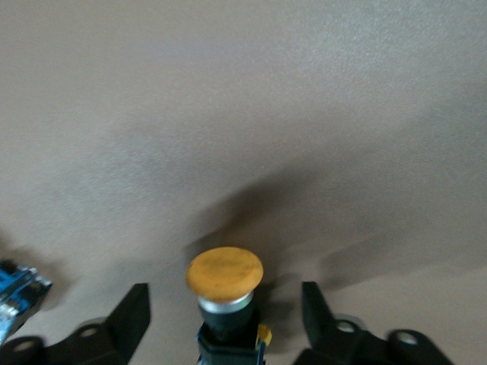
The gap from the gripper tips to the orange-yellow cap is around 2.6 cm.
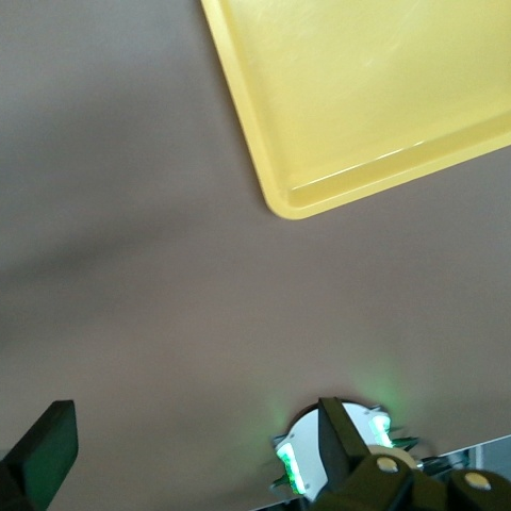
The gap from the gripper tips to the yellow tray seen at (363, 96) is around 37.2 cm.
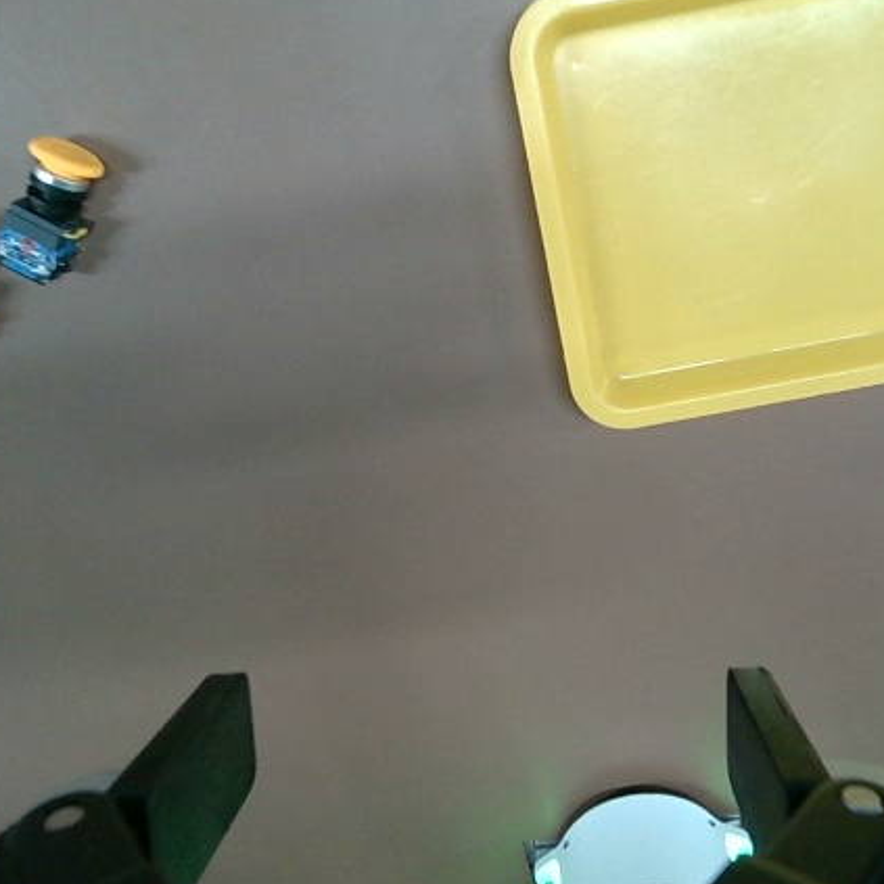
The gap from the gripper tips to the yellow tray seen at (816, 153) is around 42.5 cm.
